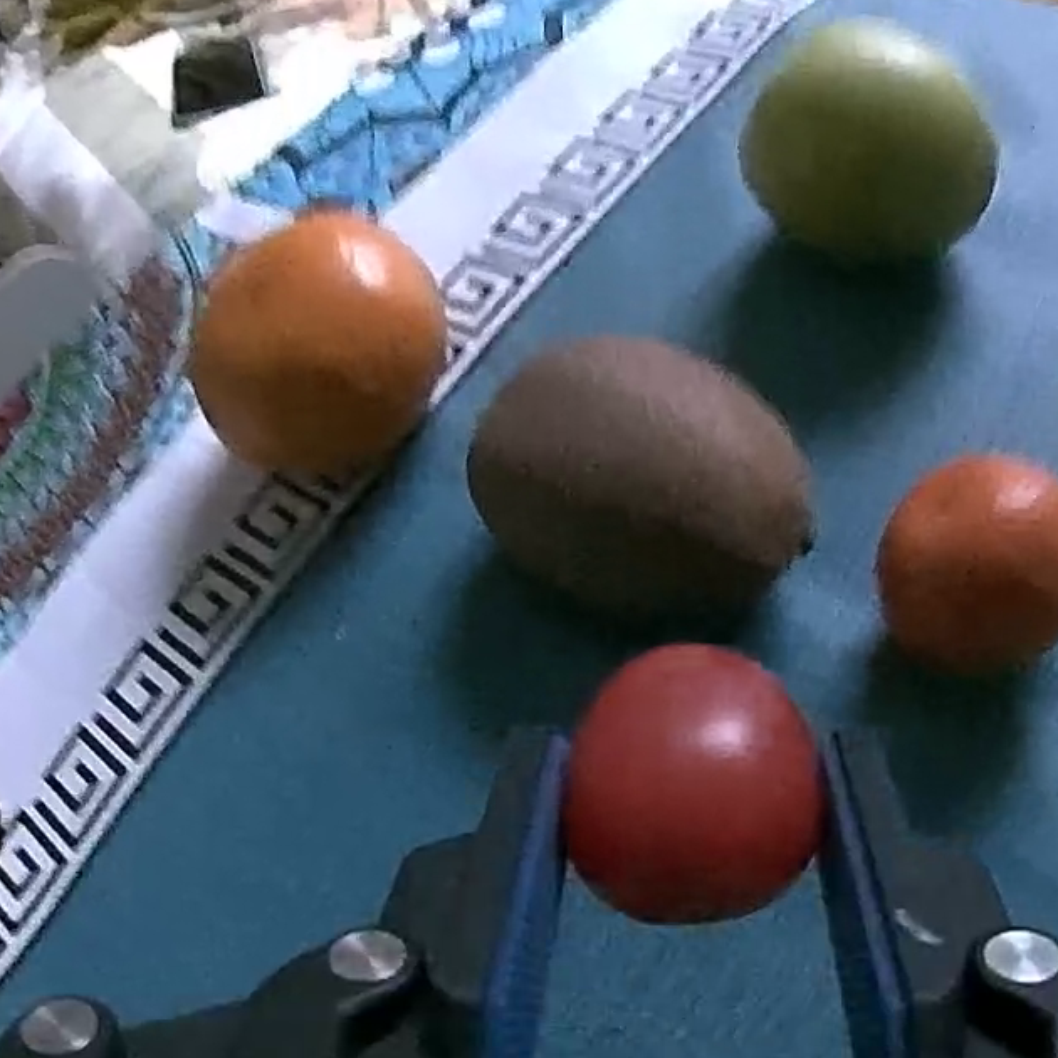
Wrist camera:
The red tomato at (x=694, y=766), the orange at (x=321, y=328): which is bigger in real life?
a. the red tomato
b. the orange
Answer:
b
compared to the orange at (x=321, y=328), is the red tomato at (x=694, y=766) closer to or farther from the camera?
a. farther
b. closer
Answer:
b
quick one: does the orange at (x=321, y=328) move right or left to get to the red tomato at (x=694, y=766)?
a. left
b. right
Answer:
b
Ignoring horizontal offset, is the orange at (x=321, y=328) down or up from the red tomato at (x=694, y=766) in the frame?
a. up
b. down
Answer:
a
